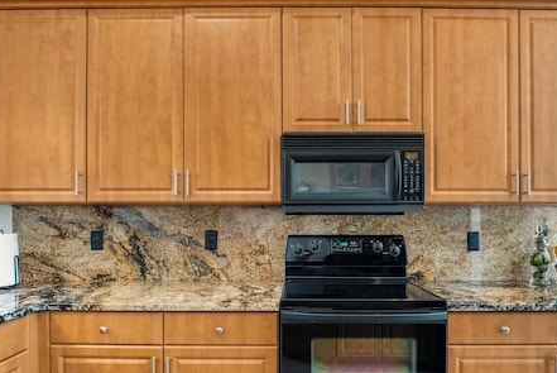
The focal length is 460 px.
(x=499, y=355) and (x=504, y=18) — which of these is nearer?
(x=499, y=355)

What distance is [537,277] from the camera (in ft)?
8.12

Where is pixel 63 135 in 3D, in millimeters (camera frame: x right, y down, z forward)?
(-1086, -253, 2397)

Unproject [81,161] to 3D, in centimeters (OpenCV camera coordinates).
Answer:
(-99, -12, 238)

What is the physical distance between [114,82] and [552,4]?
2.24 m

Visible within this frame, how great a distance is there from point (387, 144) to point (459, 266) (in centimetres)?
89

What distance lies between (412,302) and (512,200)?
83 cm

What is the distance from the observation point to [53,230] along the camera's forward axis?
2.70m

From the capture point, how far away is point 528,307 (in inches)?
77.1

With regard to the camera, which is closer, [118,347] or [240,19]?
[118,347]

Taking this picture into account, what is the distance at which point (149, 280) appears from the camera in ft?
8.73

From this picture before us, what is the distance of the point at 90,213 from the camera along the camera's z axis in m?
2.70

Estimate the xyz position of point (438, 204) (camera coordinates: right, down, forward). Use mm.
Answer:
(820, 92, 2337)

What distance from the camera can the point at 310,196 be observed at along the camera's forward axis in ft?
7.52

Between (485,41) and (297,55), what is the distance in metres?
0.95

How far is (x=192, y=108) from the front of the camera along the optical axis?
2.37m

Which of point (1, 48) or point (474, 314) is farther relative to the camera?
point (1, 48)

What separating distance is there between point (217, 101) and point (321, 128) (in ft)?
1.77

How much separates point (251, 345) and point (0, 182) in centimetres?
153

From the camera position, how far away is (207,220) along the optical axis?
2.67 meters

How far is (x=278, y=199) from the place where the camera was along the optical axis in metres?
2.32
